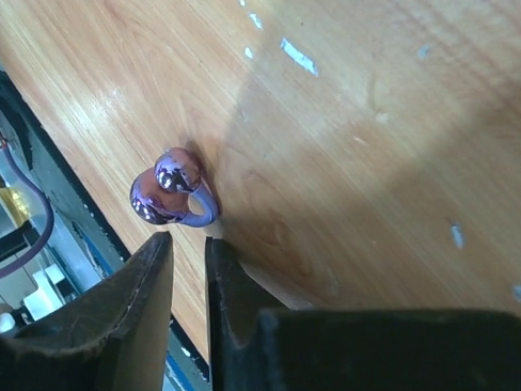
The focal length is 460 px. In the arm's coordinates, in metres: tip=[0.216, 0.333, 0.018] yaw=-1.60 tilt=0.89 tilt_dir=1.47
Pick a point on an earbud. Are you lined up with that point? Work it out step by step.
Earbud: pixel (166, 185)
Spot straight below the gripper: (207, 231)
Error right in the picture ≈ -0.004 m
Error up in the picture ≈ 0.027 m
Picture right, in the arm's axes = (cos(yaw), sin(yaw)) = (cos(-1.60), sin(-1.60)) = (-0.029, -1.000)
Picture up, in the arm's axes = (-sin(yaw), cos(yaw)) = (1.000, -0.029)
Move = error right · picture right + error up · picture up = -0.004 · (-0.029, -1.000) + 0.027 · (1.000, -0.029) = (0.027, 0.003) m
Goal = tip + move = (0.216, 0.333) + (0.027, 0.003) = (0.243, 0.336) m
Length of the move = √(0.027² + 0.003²) = 0.027 m
Lined up (within 0.02 m)? 0.027 ≥ 0.02, so no
